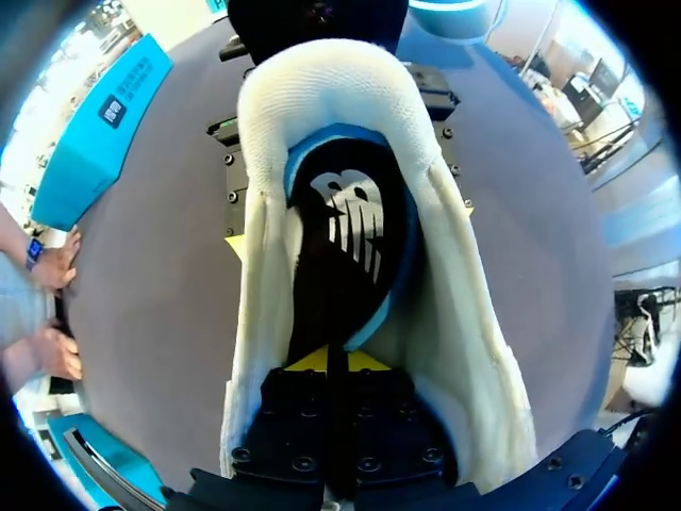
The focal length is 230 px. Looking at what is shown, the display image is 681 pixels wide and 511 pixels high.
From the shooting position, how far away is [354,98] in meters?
0.041

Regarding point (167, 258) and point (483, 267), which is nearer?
point (483, 267)

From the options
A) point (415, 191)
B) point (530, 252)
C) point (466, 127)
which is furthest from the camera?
point (466, 127)

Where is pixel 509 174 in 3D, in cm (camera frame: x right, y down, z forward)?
(15.1, -7.7, 14.6)

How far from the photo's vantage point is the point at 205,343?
144 mm

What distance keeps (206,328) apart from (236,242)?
0.098 meters

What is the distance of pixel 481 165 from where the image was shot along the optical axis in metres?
0.150

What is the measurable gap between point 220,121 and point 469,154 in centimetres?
18.4

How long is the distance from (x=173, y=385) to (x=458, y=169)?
10.33 inches

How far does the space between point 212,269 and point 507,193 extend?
0.247 meters

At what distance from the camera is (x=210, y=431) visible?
0.424ft

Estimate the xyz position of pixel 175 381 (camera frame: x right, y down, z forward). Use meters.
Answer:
(-0.146, 0.108, 0.139)

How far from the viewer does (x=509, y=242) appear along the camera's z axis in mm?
137

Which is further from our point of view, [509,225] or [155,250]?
[155,250]

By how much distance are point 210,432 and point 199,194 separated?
0.214m

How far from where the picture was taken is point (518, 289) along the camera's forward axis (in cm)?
13.1

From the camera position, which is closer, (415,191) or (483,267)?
(415,191)

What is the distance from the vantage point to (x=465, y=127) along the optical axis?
15.7 centimetres

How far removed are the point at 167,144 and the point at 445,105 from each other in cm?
29.5

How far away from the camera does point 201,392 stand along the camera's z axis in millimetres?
137

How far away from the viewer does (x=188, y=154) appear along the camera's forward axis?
180 millimetres

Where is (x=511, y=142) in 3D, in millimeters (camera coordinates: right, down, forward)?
(172, -118, 151)

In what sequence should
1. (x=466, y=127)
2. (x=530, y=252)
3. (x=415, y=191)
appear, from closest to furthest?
1. (x=415, y=191)
2. (x=530, y=252)
3. (x=466, y=127)
